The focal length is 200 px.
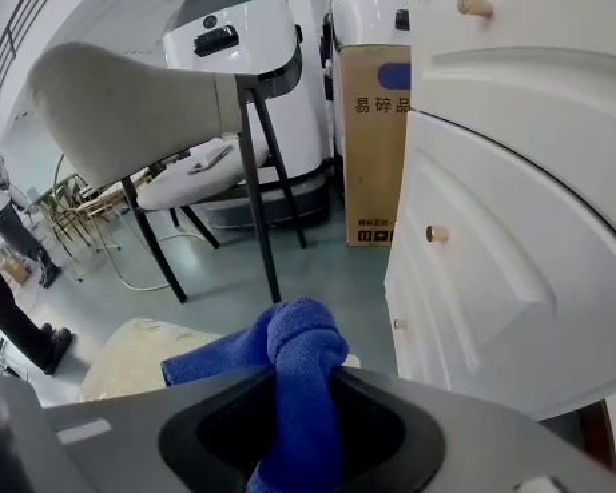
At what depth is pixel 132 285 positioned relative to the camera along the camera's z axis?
2.848 feet

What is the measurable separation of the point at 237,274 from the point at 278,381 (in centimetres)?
78.3

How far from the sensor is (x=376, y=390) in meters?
0.068

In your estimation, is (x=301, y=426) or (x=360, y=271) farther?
(x=360, y=271)

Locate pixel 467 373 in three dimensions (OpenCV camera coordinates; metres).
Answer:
(0.162, 0.125, 0.151)

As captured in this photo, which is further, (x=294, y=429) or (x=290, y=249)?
(x=290, y=249)

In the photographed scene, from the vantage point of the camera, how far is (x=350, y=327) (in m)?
0.567

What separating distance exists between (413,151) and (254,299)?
2.123ft

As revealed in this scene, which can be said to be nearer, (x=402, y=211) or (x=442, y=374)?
(x=442, y=374)

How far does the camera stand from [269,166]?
0.548m

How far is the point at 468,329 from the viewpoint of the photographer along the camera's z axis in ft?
0.530

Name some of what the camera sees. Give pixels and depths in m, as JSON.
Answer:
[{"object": "blue cloth", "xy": [301, 342], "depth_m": 0.092}]

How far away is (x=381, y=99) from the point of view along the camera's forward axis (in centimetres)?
47.0

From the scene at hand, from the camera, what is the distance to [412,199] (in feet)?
1.053

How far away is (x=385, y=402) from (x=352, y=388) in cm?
1.8

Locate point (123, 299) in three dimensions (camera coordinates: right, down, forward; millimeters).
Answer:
(-947, 256, 797)

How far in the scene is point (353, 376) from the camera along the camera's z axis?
8.3cm

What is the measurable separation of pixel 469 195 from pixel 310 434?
225mm
